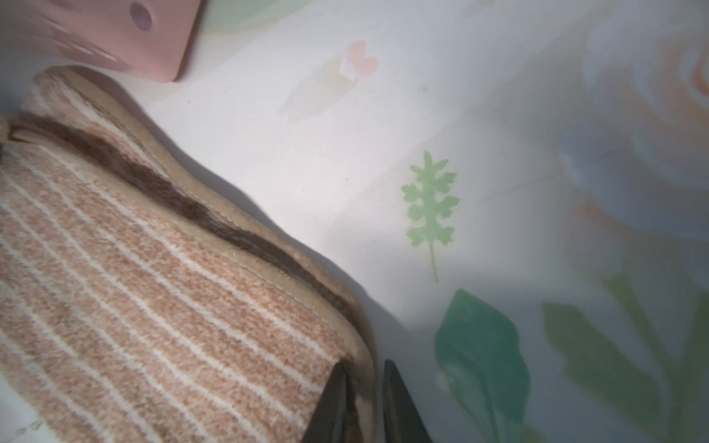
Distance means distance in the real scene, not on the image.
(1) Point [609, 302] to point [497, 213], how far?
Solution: ~0.045 m
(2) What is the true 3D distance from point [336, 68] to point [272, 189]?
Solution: ~0.058 m
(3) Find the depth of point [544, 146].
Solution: ~0.093 m
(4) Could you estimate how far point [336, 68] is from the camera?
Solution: ~0.110 m
